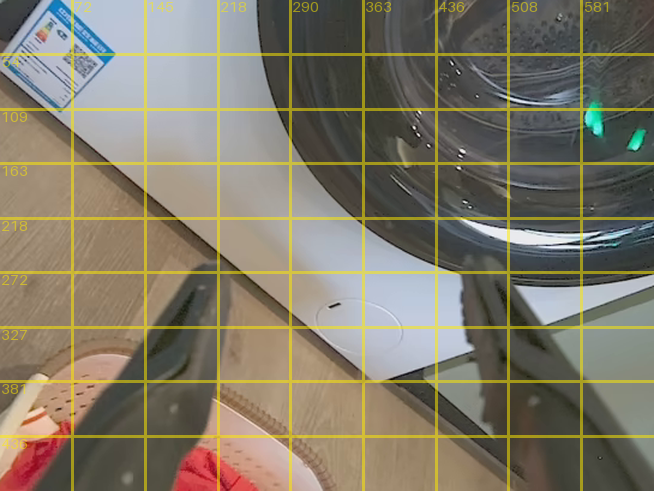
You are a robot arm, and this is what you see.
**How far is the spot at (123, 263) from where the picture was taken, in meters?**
0.641

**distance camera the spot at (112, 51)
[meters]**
0.539

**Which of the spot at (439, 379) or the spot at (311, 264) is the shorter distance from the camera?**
spot at (311, 264)

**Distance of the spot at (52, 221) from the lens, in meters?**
0.600

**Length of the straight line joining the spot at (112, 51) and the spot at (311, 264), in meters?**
0.307

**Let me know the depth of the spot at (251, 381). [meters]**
0.710

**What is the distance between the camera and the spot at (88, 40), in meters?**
0.538

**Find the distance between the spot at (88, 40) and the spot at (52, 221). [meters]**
0.183

